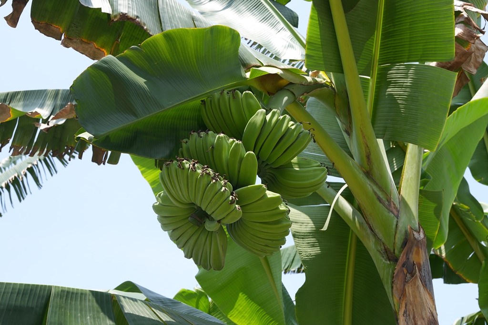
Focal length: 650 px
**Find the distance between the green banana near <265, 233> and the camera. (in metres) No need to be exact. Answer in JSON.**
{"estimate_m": 1.9}

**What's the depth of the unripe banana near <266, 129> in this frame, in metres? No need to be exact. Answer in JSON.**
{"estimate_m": 1.9}

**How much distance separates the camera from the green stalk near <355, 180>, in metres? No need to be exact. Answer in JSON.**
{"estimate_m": 2.3}

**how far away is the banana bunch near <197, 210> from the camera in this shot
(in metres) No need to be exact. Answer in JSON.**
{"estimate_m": 1.9}

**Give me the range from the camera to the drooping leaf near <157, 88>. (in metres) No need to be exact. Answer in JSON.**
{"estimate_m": 1.9}

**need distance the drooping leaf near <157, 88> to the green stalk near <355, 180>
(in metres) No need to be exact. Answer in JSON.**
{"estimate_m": 0.8}

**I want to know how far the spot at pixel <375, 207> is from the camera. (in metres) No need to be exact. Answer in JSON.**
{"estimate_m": 2.3}

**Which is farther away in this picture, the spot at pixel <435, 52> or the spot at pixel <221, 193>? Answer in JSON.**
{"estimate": "spot at pixel <435, 52>"}

